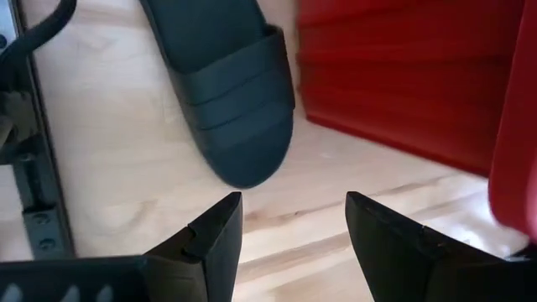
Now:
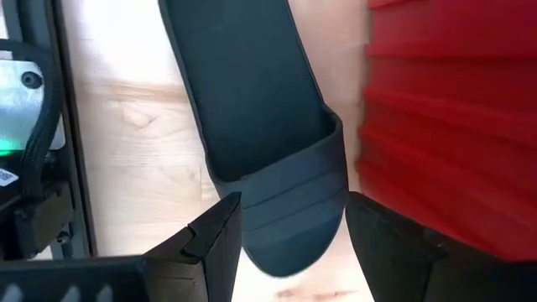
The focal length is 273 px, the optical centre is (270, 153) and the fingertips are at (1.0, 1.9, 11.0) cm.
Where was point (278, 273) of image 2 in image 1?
[240, 181]
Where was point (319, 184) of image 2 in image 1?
[265, 82]
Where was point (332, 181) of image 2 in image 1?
[278, 81]
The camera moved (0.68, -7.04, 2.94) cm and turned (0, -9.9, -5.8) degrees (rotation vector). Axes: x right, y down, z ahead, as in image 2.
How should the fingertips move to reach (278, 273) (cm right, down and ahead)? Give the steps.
In image 1: (240, 181)
Lens distortion: small
Corrected for the turn = (240, 181) rotated by (0, 9.9, 5.8) degrees = (285, 180)
Disparity in y = 180 - 273 = -93 px
Pixels from centre = 180 - 153 = 27 px
Depth = (focal length · move down - pixels from centre · move ahead) / disparity = (273 · (-7.04) - 27 · 2.94) / (-93) = (-1921.92 - 79.38) / (-93) = -2001.3 / (-93) = 21.5 cm
Right of the camera = (x - centre x) · depth / focal length = (278 - 270) · 21.5 / 273 = 0.6 cm
Down from the camera = (y - centre y) · depth / focal length = (273 - 153) · 21.5 / 273 = 9.5 cm
From the fingertips = (right, down, depth) - fingertips = (0.6, 9.5, 21.5) - (1.0, 1.9, 11.0) = (-0.4, 7.6, 10.5) cm
Between the fingers? no
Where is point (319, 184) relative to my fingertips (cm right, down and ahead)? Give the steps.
In image 1: (265, 82)
Lens distortion: small
Corrected for the turn = (265, 82) rotated by (0, 9.9, 5.8) degrees = (320, 83)
Disparity in y = 83 - 184 = -101 px
Pixels from centre = 83 - 153 = -70 px
Depth = (focal length · move down - pixels from centre · move ahead) / disparity = (273 · (-7.04) - (-70) · 2.94) / (-101) = (-1921.92 - (-205.8)) / (-101) = -1716.12 / (-101) = 17.0 cm
Right of the camera = (x - centre x) · depth / focal length = (319 - 270) · 17.0 / 273 = 3.1 cm
Down from the camera = (y - centre y) · depth / focal length = (184 - 153) · 17.0 / 273 = 1.9 cm
From the fingertips = (right, down, depth) - fingertips = (3.1, 1.9, 17.0) - (1.0, 1.9, 11.0) = (2.1, 0.0, 6.0) cm
Between the fingers? no
